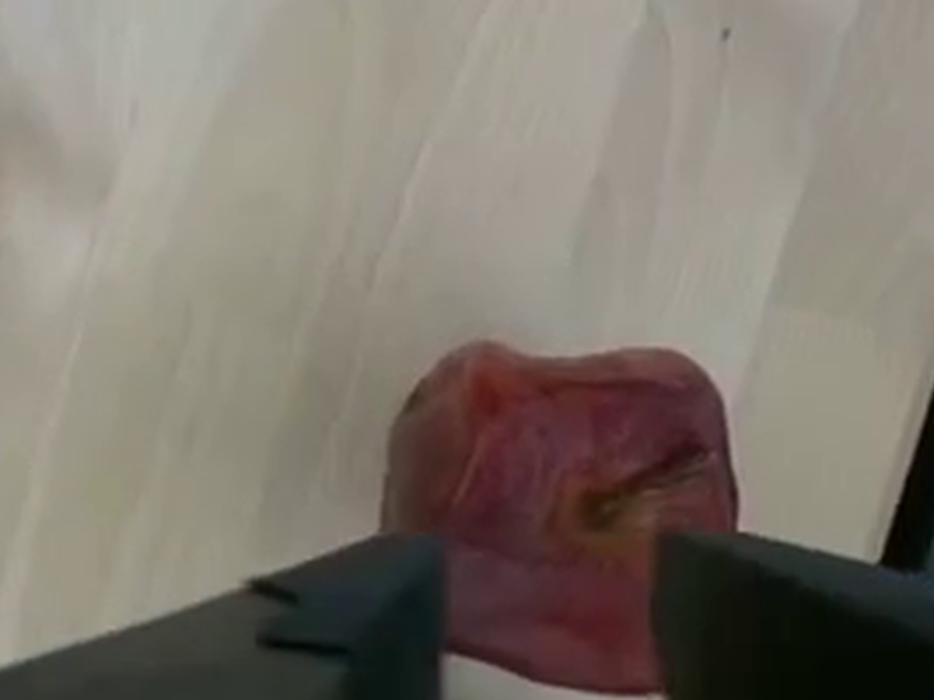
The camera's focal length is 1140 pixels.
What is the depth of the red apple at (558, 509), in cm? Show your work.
Physical size ≈ 5.1 cm
Edges: (552, 679), (565, 357)
Size in pixels = √((565 - 552)² + (679 - 357)²) = 322 px
Depth = focal length · physical size / size in pixels = 1140 · 5.1 / 322 = 18.1 cm
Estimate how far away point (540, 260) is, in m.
0.248
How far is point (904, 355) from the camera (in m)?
0.269
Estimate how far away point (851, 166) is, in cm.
26.1
